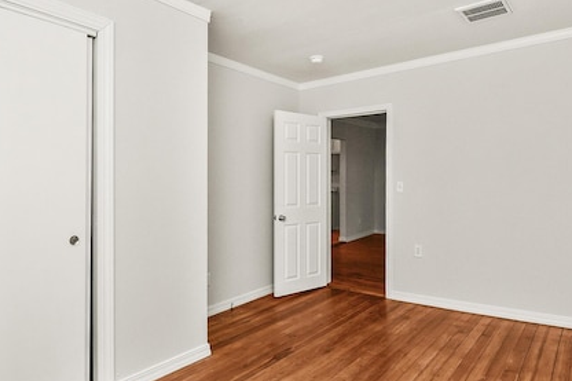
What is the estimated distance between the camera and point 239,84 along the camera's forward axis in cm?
410

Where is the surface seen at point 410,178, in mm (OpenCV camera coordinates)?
(1271, -123, 4246)

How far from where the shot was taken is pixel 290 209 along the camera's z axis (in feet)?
14.3

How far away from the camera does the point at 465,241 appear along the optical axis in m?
3.95

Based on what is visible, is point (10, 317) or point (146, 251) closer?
point (10, 317)

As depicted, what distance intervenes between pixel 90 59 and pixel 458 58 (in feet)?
10.8

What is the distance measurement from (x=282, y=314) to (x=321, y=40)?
2.49 m

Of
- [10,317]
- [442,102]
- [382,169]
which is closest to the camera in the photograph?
[10,317]

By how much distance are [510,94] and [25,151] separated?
381cm

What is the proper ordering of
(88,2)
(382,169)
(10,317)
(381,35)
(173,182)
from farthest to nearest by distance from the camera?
1. (382,169)
2. (381,35)
3. (173,182)
4. (88,2)
5. (10,317)

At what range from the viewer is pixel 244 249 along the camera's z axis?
413 centimetres

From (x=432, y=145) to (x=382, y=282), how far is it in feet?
5.91

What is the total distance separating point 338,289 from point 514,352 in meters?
1.97

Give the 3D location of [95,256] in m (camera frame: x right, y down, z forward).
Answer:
(-1.09, 0.38, 2.20)

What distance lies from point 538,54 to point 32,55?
12.5 ft

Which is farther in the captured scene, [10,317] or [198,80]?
[198,80]

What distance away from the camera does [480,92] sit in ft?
12.7

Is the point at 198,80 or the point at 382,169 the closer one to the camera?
the point at 198,80

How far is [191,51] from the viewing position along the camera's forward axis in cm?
272

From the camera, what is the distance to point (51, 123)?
1.99 m

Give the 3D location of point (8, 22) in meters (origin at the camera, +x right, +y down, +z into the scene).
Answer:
(-1.32, -0.80, 1.84)

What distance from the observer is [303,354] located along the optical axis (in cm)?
287

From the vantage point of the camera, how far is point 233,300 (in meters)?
3.97
